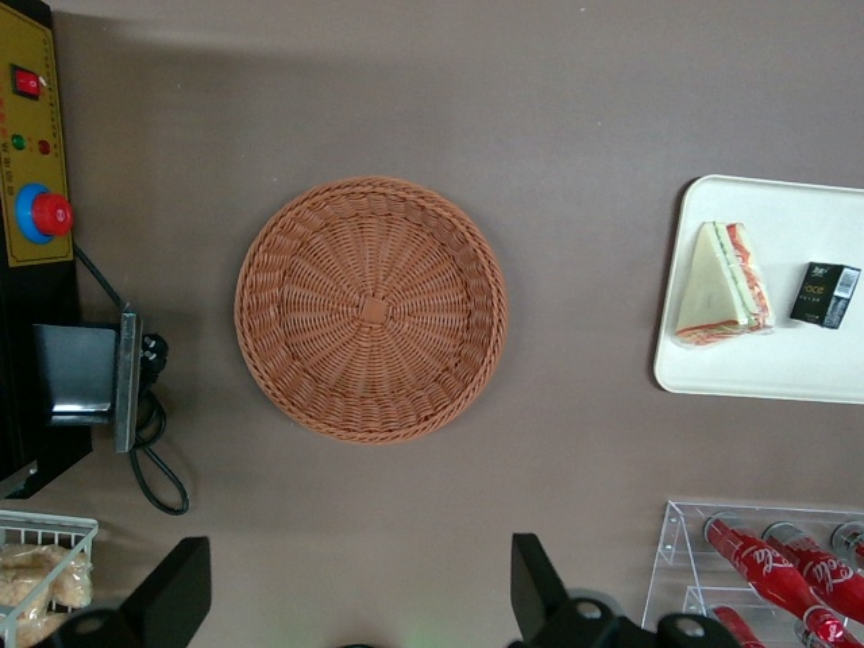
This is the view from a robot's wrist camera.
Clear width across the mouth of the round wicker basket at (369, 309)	27.4 centimetres
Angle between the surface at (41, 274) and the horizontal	89°
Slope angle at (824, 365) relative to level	0°
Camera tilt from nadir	12°
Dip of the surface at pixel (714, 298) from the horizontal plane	88°
